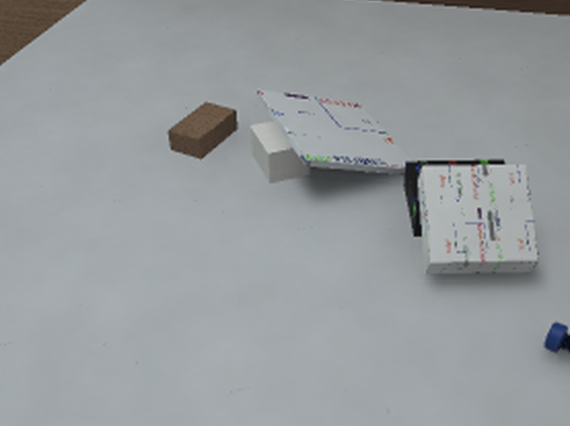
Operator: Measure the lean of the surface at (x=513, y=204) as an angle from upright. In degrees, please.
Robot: Roughly 60 deg
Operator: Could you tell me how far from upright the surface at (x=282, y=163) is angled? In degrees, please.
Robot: Roughly 0 deg
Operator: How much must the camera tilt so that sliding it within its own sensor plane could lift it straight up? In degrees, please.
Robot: Roughly 37 deg
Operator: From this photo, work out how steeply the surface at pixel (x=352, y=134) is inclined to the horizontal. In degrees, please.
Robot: Roughly 20 deg
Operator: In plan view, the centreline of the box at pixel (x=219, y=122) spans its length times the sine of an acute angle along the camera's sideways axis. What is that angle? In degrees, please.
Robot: Roughly 32 deg
